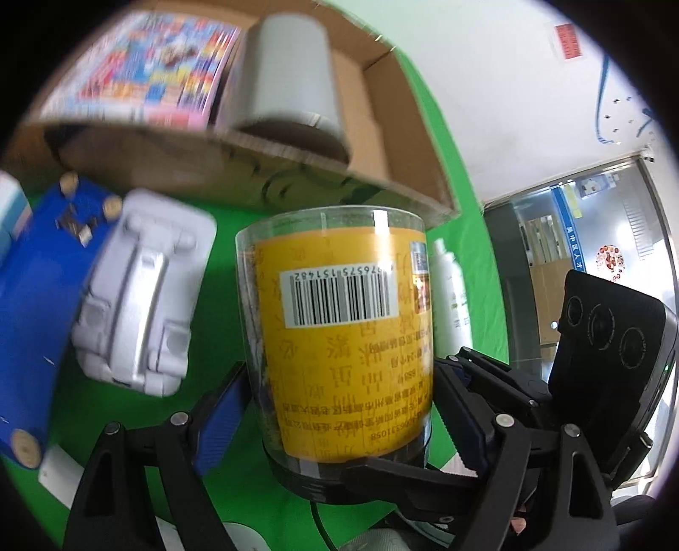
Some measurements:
Q: what is distance of point <326, 394> to the camera
Give it in inches. A rough figure will do.
A: 3 inches.
Q: Need depth of point <133, 370> from the camera. Give it in inches. A rough figure will do.
A: 3 inches.
Q: Would you say point <551, 190> or point <231, 423> is farther from the camera?
A: Point <551, 190>.
Q: Need the farther of point <362, 353> and point <554, 293> from the camera.
A: Point <554, 293>.
Q: What's the camera's distance to the grey plastic tray at pixel <140, 297>, in inches? A rough figure will do.
A: 4 inches.
Q: How far is the grey plastic tray at pixel <140, 297> located from point <362, 353>, in inches? A rough figure will do.
A: 4 inches.
Q: Distance of point <141, 388> from the lens, in inches? A rough figure will do.
A: 4 inches.
